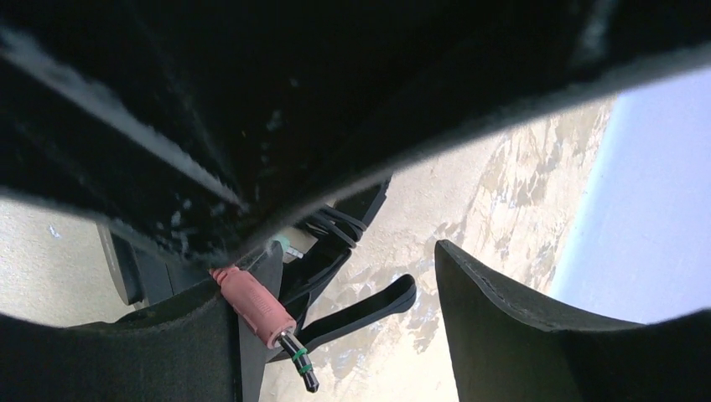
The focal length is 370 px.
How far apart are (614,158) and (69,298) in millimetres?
514

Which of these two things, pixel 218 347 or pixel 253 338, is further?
pixel 253 338

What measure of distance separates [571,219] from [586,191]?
0.120 ft

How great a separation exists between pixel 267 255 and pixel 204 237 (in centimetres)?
5.2

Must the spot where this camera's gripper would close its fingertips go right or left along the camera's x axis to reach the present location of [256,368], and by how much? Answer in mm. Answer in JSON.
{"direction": "left", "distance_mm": 31}

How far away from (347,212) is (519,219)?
21.5cm

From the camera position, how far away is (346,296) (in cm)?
27.9

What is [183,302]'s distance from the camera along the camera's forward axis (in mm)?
82

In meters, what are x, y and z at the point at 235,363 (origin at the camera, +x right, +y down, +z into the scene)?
(-0.033, 0.040, 0.093)

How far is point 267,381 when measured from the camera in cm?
26.2

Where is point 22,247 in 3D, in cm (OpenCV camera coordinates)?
(-16.2, 1.9, 17.2)

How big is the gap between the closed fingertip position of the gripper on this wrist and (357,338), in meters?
0.172

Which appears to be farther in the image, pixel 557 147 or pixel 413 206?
pixel 557 147

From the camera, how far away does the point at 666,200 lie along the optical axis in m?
0.375

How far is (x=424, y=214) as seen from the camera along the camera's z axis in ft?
0.979

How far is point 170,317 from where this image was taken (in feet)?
0.228

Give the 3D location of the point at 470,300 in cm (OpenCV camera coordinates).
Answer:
(3.0, 2.6, 10.1)

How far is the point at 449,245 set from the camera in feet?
0.436

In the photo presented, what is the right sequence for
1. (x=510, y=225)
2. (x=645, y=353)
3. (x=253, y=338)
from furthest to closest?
1. (x=510, y=225)
2. (x=253, y=338)
3. (x=645, y=353)

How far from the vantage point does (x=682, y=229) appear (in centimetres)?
36.2

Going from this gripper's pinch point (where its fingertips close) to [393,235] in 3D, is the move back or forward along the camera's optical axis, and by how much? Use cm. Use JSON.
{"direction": "forward", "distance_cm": 13.7}

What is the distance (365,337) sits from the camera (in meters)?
0.299

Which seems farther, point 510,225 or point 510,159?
point 510,225

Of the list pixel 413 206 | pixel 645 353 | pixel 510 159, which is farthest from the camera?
pixel 510 159

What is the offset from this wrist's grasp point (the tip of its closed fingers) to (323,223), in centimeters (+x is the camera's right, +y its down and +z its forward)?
(-2.3, -0.5, 8.0)

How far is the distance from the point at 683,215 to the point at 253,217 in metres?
0.452

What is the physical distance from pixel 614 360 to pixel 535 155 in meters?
0.340
